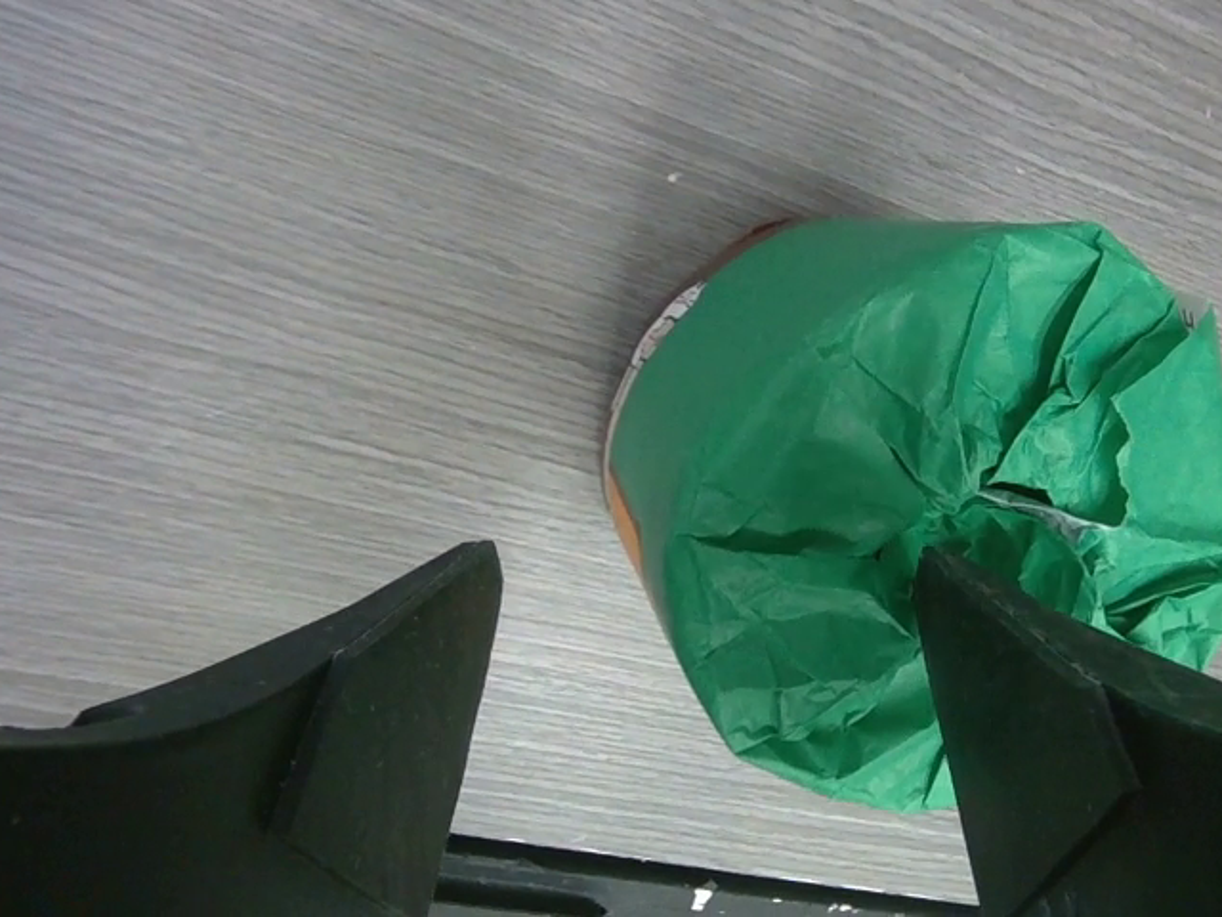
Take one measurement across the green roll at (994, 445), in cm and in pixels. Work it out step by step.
Real size ≈ 11.3 cm
Edges: (664, 629), (1215, 323)
Size in pixels = √((1215 − 664)² + (629 − 323)²) = 630 px
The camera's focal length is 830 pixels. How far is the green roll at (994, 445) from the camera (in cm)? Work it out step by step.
Distance from the camera = focal length × real size ÷ size in pixels = 830 × 11.3 ÷ 630 = 14.9 cm
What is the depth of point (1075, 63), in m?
0.241
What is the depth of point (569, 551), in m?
0.249
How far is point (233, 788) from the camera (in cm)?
6.7
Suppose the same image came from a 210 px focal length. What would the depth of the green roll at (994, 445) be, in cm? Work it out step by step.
Distance from the camera = focal length × real size ÷ size in pixels = 210 × 11.3 ÷ 630 = 3.8 cm
